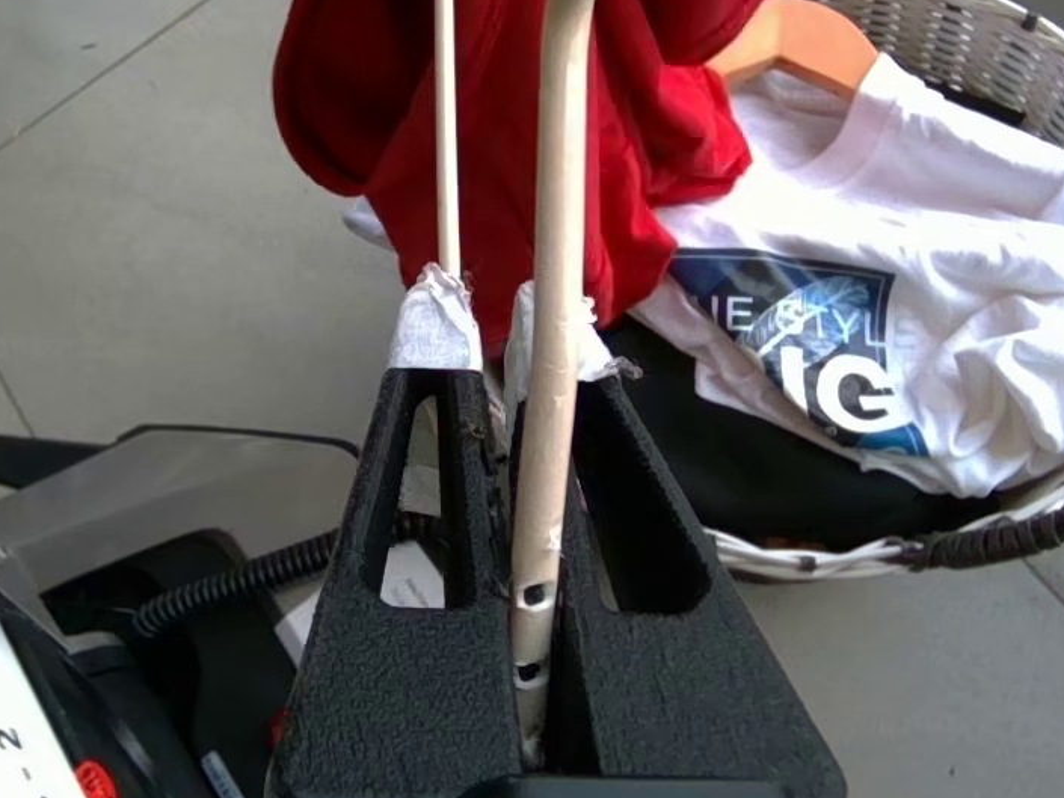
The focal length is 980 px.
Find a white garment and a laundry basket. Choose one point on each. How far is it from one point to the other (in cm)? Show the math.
White garment: at (937, 291), depth ≈ 47.5 cm
Laundry basket: at (990, 53), depth ≈ 53.8 cm
Difference in the image plane ≈ 15.0 cm
Depth difference = 53.8 − 47.5 = 6.3 cm
Distance = √(difference in the image plane² + depth difference²) = √(15.0² + 6.3²) = 16.3 cm
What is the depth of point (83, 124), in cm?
104.7
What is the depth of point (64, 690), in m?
0.400
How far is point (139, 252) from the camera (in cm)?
98.0
